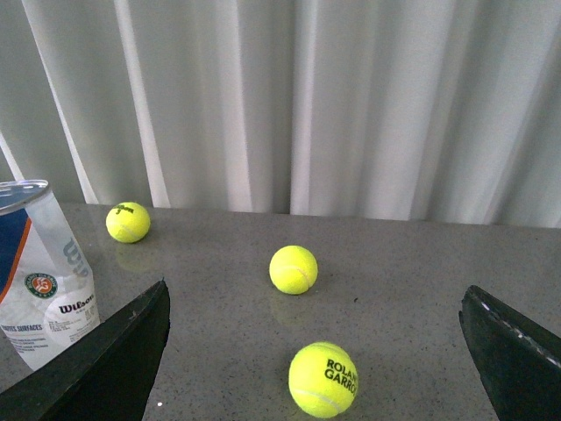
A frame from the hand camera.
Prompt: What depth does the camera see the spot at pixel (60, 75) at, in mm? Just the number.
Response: 582

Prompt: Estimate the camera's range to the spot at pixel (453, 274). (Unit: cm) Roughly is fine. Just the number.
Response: 54

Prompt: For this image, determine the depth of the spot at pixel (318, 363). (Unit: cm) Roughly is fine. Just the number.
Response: 33

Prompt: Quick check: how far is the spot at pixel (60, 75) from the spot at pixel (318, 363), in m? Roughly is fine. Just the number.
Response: 0.61

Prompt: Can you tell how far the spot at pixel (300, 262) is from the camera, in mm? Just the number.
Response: 471

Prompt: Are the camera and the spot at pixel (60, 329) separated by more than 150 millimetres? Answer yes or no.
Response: yes

